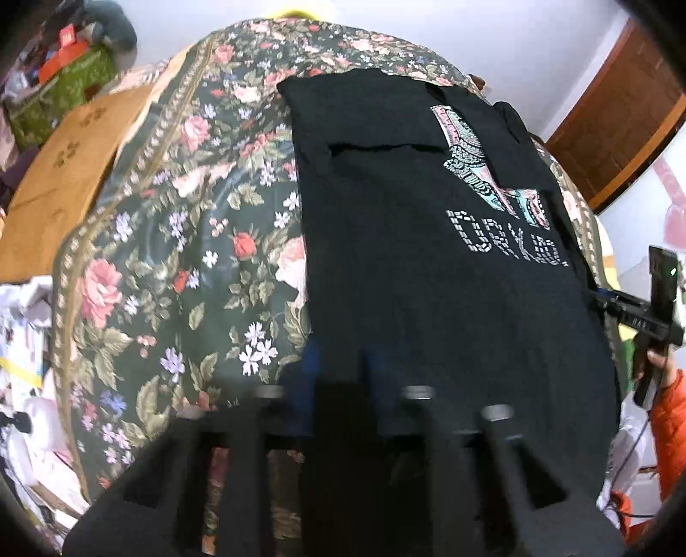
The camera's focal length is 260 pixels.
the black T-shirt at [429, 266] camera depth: 149 mm
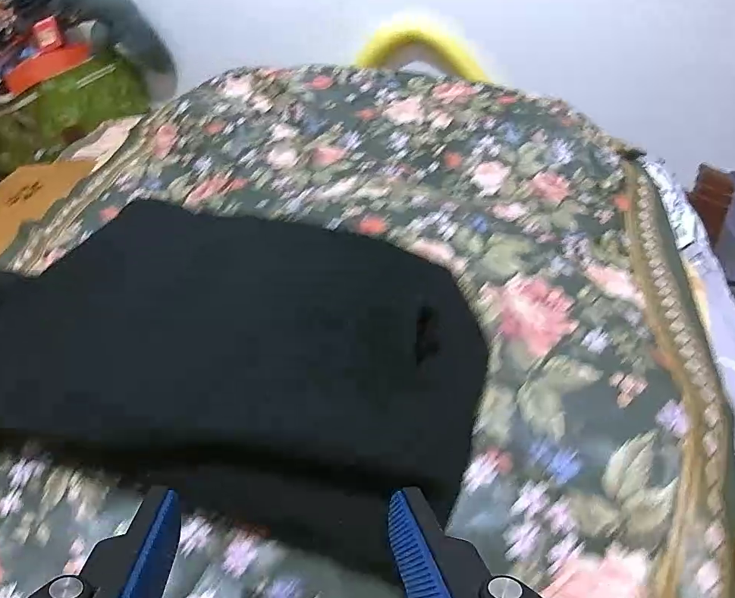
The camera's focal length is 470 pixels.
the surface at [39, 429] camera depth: 160 mm
